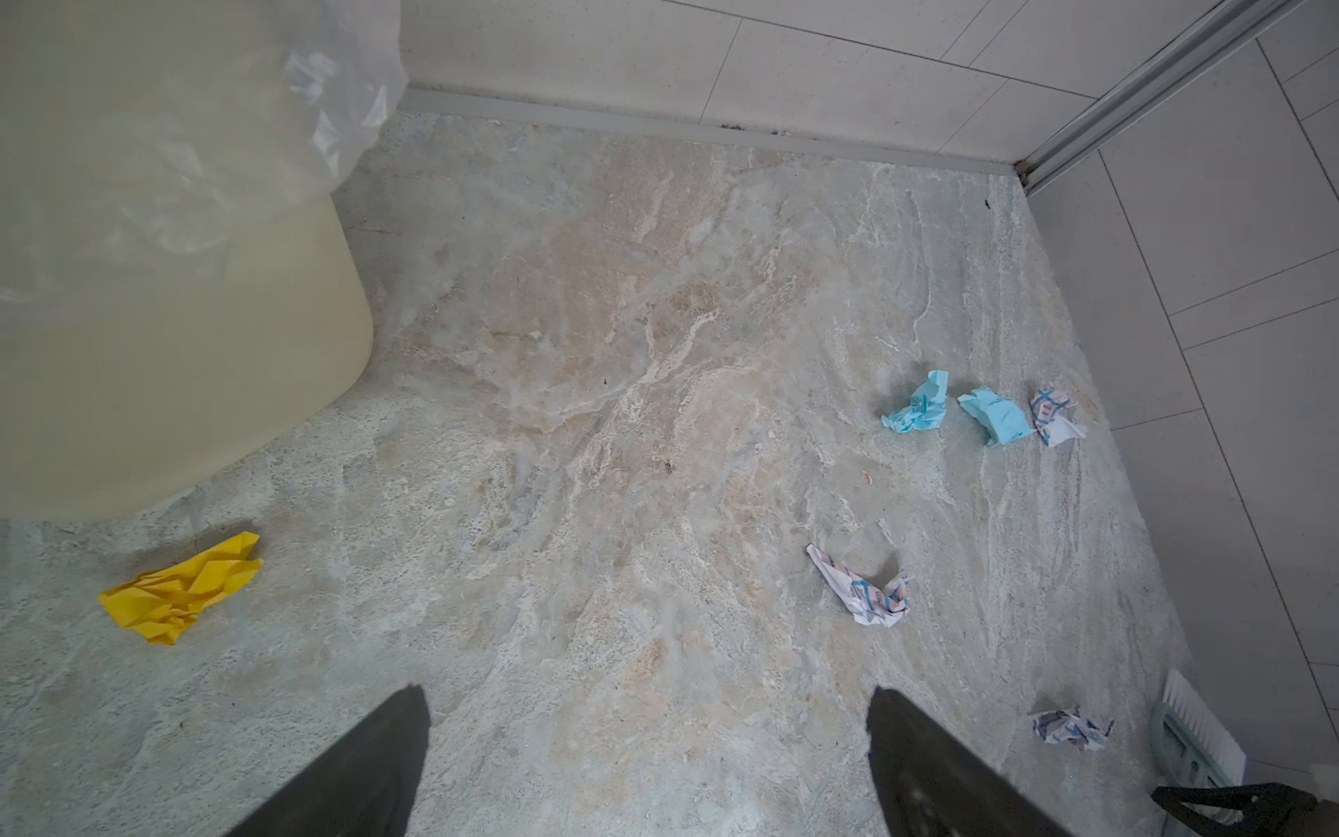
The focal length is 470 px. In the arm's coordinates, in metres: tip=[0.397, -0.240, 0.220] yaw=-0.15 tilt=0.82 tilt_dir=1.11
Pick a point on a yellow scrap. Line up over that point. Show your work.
Yellow scrap: pixel (182, 586)
Going straight down, the gripper lands at: (537, 640)
Error right in the image ≈ -0.173 m
Error up in the image ≈ 0.029 m
Image right, in the arm's axes = (cos(yaw), sin(yaw)) = (cos(-0.15), sin(-0.15)) = (0.989, -0.149)
Image up, in the arm's axes = (-sin(yaw), cos(yaw)) = (0.149, 0.989)
Move = error right · image right + error up · image up = -0.173 · (0.989, -0.149) + 0.029 · (0.149, 0.989) = (-0.167, 0.054) m
New position = tip + move = (0.397, -0.240) + (-0.167, 0.054) = (0.230, -0.186) m
Length of the move = √((-0.167)² + 0.054²) = 0.176 m
Lined up before moving (within 0.02 m)? 0.176 ≥ 0.02, so no
